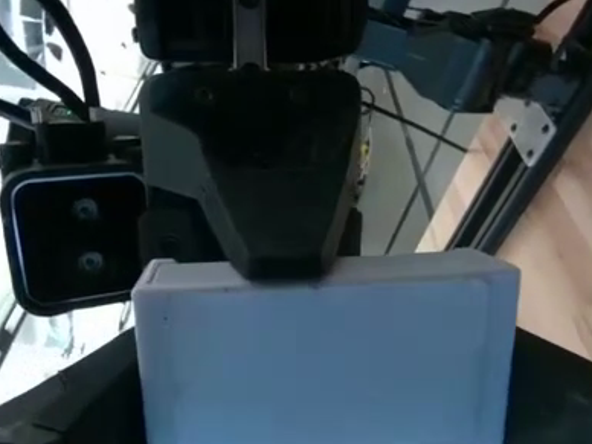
less depth (the point at x=542, y=301 vs the point at x=231, y=160): The point at x=231, y=160
less depth (the point at x=344, y=395 vs the point at x=495, y=95): The point at x=344, y=395
less depth (the point at x=232, y=153 vs the point at x=324, y=255): The point at x=324, y=255
distance camera to the point at x=449, y=371: 80 millimetres
d(the point at x=232, y=153, the point at x=495, y=95): 428 millimetres
d(the point at x=324, y=255, the point at x=542, y=301): 483 millimetres
